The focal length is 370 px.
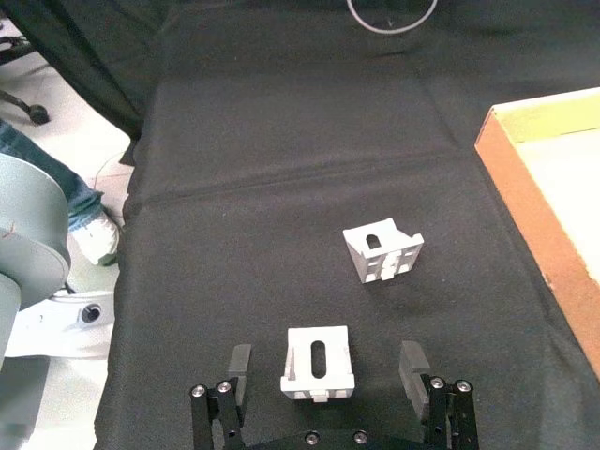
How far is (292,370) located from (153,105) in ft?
0.902

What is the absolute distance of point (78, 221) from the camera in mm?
1064

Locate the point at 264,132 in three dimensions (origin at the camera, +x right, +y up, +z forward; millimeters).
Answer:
(-29, 79, 313)

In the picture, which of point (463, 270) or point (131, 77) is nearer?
point (463, 270)

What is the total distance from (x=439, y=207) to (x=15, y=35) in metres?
2.286

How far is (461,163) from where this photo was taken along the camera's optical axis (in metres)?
0.283

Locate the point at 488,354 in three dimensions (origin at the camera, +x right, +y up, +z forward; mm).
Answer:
(110, -75, 212)

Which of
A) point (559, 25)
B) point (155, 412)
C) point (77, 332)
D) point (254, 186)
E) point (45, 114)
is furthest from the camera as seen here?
point (45, 114)

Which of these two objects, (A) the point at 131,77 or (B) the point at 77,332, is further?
(A) the point at 131,77

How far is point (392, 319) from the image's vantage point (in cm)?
22.7

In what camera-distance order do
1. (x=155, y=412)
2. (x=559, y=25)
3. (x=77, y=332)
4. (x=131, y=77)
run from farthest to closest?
(x=131, y=77) > (x=77, y=332) > (x=559, y=25) > (x=155, y=412)

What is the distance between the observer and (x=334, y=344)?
212 mm

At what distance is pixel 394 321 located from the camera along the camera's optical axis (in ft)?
0.742

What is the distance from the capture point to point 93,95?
1.054 m

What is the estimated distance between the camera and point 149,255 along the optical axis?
0.861 ft

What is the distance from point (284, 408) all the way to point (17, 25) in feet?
3.630

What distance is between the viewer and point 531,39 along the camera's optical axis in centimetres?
35.3

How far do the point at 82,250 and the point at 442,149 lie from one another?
1.121m

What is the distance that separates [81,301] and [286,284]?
69.2 centimetres

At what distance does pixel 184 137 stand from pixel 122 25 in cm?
80.6

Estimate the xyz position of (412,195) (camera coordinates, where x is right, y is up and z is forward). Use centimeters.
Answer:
(8.3, 2.2, 27.1)

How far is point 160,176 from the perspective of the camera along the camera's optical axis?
29.8cm

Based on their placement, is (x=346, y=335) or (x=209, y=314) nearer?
(x=346, y=335)
